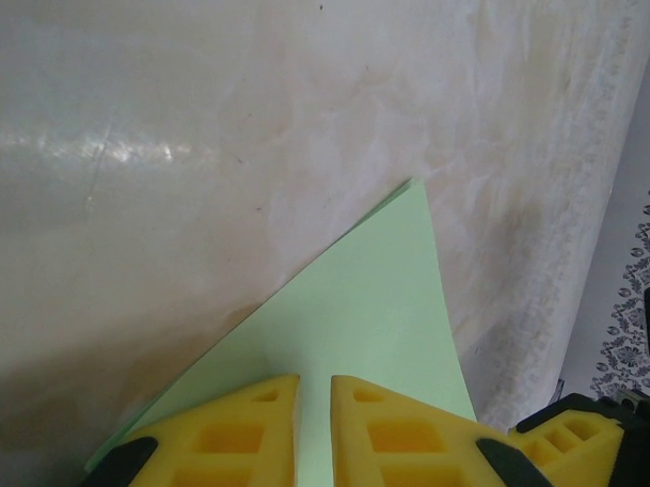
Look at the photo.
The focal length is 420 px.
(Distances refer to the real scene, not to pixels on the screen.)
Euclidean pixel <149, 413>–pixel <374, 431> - 38 millimeters.
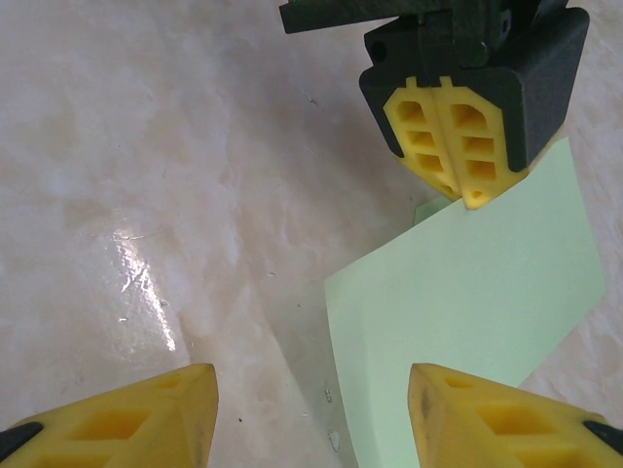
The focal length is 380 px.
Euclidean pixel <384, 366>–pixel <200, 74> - 148 millimeters.
